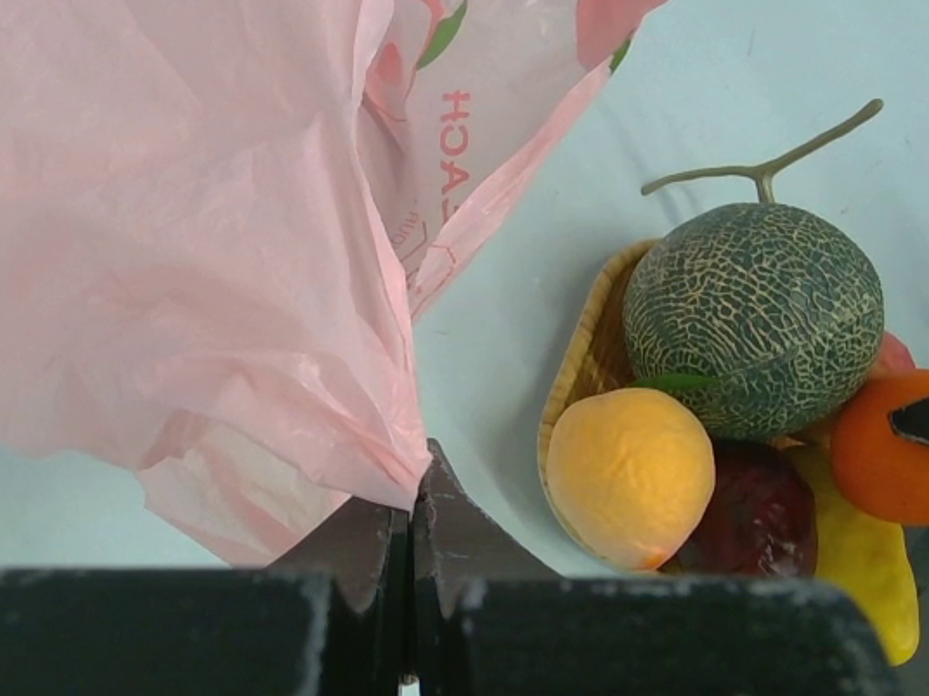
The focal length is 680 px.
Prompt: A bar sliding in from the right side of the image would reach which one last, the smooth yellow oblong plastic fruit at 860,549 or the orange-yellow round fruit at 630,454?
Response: the orange-yellow round fruit

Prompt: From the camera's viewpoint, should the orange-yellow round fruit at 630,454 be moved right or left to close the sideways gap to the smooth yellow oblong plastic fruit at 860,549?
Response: right

